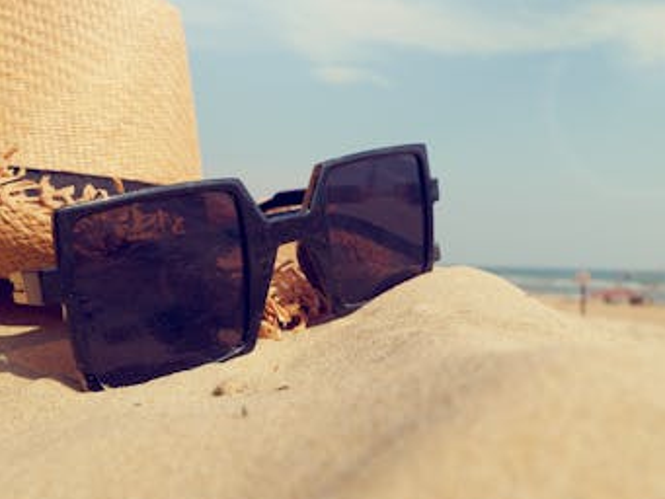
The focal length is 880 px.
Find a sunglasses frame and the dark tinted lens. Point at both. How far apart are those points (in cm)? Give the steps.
Sunglasses frame: pixel (252, 242), depth ≈ 27.9 cm
Dark tinted lens: pixel (158, 287), depth ≈ 26.2 cm
Difference in the image plane ≈ 2.8 cm
Depth difference = 27.9 - 26.2 = 1.7 cm
Distance = √(difference in the image plane² + depth difference²) = √(2.8² + 1.7²) = 3.3 cm
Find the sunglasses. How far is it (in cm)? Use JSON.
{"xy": [227, 262], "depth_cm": 27.5}
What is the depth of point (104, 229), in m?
0.250
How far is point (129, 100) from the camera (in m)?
0.315
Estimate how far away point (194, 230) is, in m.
0.269
